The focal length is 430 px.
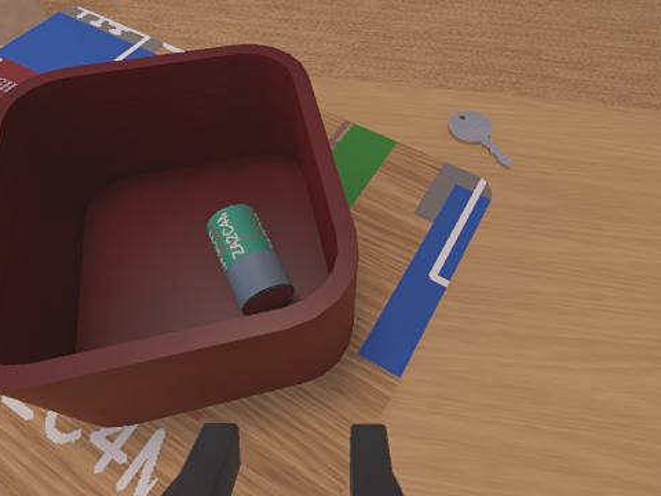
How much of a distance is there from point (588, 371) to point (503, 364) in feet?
0.13

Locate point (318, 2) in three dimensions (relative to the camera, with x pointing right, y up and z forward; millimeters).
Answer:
(-38, 799, 1412)

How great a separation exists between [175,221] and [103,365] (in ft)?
0.40

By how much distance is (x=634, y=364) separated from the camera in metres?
0.20

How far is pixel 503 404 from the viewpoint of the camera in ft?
0.64

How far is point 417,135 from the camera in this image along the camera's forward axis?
279mm

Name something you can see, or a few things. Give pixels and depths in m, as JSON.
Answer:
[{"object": "battery", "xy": [249, 261], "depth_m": 0.199}, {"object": "key", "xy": [475, 134], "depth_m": 0.274}, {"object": "bin", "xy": [134, 243], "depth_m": 0.236}]

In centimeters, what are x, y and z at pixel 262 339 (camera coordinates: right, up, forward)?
(-2.2, -2.9, 14.0)

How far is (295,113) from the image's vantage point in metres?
0.22

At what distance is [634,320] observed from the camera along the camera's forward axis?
0.696 ft

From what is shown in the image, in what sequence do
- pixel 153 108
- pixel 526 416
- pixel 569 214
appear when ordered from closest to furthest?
1. pixel 526 416
2. pixel 153 108
3. pixel 569 214

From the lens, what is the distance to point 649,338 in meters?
0.21

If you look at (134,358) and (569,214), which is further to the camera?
(569,214)

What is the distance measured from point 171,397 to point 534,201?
216 mm

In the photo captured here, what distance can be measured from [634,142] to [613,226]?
0.242 feet

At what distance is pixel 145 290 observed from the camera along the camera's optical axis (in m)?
0.22

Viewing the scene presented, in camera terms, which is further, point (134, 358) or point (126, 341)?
point (126, 341)

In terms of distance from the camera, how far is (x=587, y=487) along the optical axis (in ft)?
0.58
